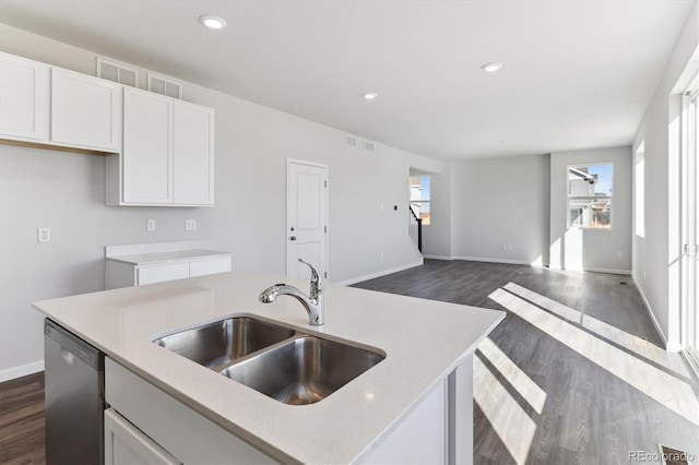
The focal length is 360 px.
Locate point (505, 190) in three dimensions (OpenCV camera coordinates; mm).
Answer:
(3835, -1036, 8953)

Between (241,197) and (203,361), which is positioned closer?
(203,361)

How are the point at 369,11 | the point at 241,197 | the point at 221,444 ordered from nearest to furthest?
the point at 221,444 < the point at 369,11 < the point at 241,197

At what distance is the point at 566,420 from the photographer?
7.27 ft

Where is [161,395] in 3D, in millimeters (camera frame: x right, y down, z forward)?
(-492, 426, 949)

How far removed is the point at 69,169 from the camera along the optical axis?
302cm

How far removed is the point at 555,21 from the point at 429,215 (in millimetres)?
7376

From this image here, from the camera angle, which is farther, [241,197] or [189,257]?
[241,197]

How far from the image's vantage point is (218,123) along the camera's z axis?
4.09 metres

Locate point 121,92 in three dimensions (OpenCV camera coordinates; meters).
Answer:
(-1.90, -1.17, 3.03)

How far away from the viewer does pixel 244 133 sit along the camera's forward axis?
14.4 feet

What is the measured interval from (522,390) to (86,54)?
14.4ft

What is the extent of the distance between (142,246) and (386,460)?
338 centimetres

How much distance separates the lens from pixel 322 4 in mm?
2445

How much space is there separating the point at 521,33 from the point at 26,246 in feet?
13.8

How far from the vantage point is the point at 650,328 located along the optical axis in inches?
156

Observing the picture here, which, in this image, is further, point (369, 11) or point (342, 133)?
point (342, 133)

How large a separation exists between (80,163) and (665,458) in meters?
4.46

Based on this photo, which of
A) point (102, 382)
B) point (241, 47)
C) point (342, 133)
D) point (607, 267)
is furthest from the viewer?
point (607, 267)

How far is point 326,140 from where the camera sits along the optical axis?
18.6 feet

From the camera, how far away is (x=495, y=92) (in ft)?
13.6

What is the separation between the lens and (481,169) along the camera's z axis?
9.27m

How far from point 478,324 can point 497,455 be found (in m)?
1.05
